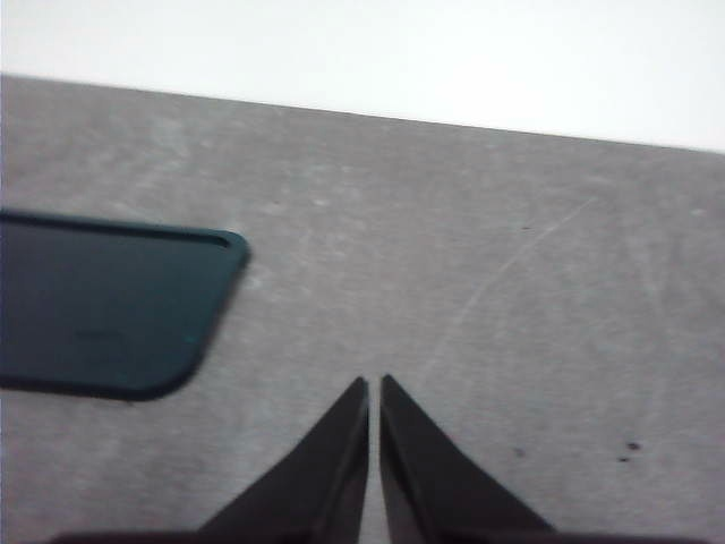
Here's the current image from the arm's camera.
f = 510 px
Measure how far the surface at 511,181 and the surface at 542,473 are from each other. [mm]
Around 358 mm
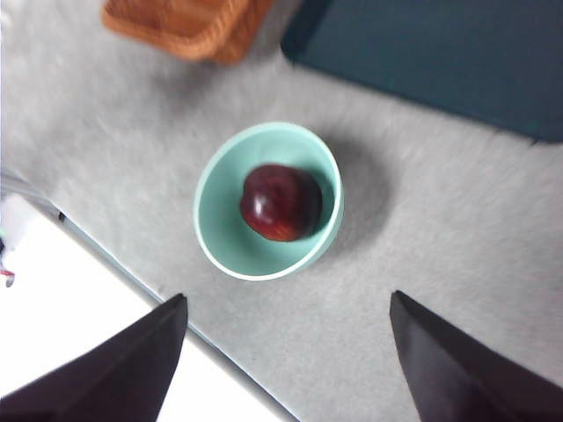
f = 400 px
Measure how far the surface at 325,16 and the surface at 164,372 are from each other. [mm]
Around 364 mm
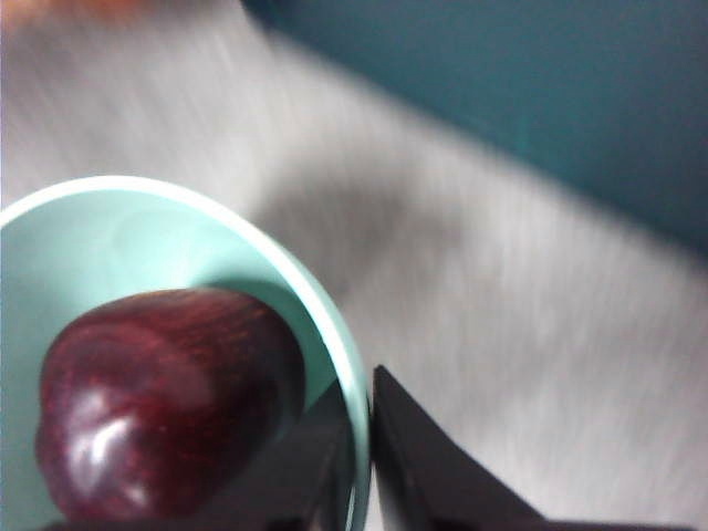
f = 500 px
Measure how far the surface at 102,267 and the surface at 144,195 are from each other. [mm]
Around 32 mm
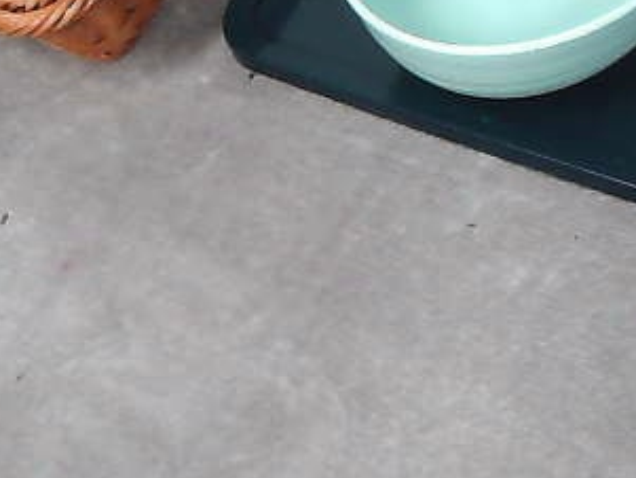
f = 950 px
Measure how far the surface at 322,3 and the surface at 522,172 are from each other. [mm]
Around 119 mm
